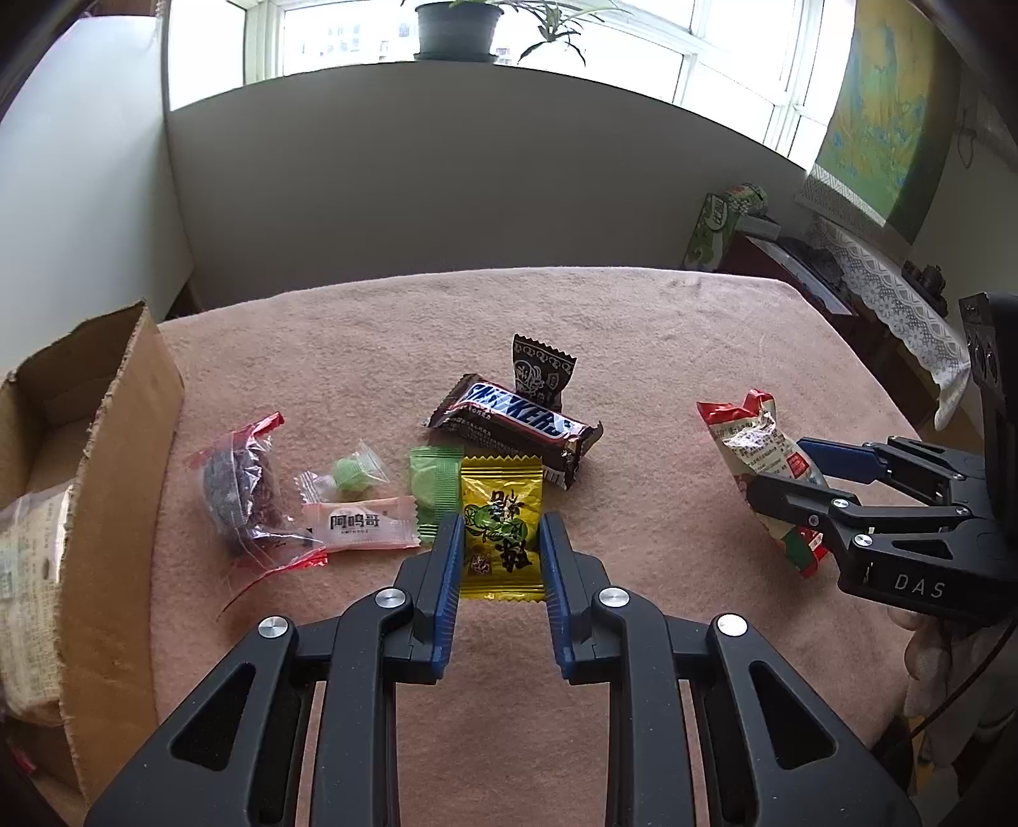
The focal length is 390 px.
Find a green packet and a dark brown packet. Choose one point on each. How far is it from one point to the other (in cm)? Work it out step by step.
Green packet: at (436, 487), depth ≈ 16.2 cm
Dark brown packet: at (541, 376), depth ≈ 17.0 cm
Difference across the image ≈ 6.5 cm
Depth difference = 17.0 − 16.2 = 0.8 cm
Distance = √(difference across the image² + depth difference²) = √(6.5² + 0.8²) = 6.5 cm
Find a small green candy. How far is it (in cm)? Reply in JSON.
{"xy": [350, 476], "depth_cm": 15.2}
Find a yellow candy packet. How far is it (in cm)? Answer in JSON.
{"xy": [503, 525], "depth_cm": 11.9}
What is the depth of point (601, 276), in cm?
30.6
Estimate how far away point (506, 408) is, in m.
0.18
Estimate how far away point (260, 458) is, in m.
0.13
